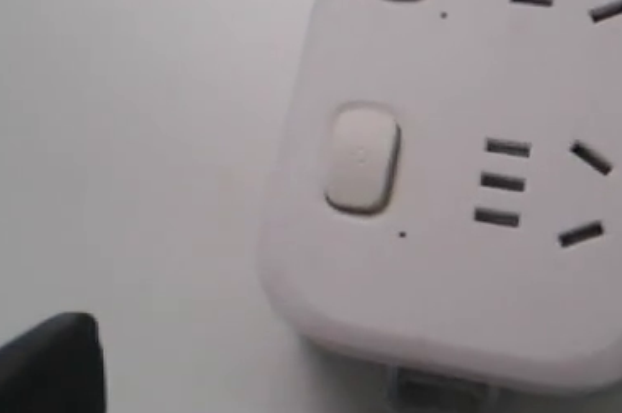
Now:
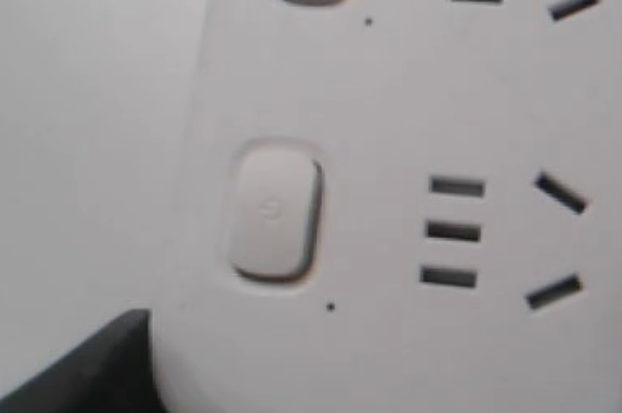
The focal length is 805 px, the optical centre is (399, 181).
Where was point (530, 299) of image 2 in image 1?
[562, 238]
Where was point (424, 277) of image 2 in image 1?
[477, 217]
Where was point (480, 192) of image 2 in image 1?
[526, 153]
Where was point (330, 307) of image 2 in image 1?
[401, 235]
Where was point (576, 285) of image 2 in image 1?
[600, 230]
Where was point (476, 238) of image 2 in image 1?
[521, 189]
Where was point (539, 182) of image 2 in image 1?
[573, 149]
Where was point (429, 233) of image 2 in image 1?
[483, 183]
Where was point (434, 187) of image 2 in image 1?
[489, 147]
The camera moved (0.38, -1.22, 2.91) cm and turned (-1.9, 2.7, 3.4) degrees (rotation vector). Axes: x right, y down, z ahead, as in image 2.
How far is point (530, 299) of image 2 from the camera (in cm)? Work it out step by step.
Match in image 1: (562, 238)
Lens distortion: small
With the camera's turn undone = (562, 238) rotated by (1.9, -2.7, -3.4) degrees = (525, 202)
Disparity in y = 202 - 299 = -97 px
Pixels from centre = 202 - 181 = 21 px
Depth = (focal length * move down - pixels from centre * move ahead) / disparity = (805 * (-1.22) - 21 * 2.91) / (-97) = (-982.1 - 61.11) / (-97) = -1043.21 / (-97) = 10.8 cm
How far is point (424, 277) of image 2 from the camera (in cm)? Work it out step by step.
Match in image 1: (477, 217)
Lens distortion: small
With the camera's turn undone = (477, 217) rotated by (1.9, -2.7, -3.4) degrees = (440, 187)
Disparity in y = 187 - 277 = -90 px
Pixels from centre = 187 - 181 = 6 px
Depth = (focal length * move down - pixels from centre * move ahead) / disparity = (805 * (-1.22) - 6 * 2.91) / (-90) = (-982.1 - 17.46) / (-90) = -999.56 / (-90) = 11.1 cm
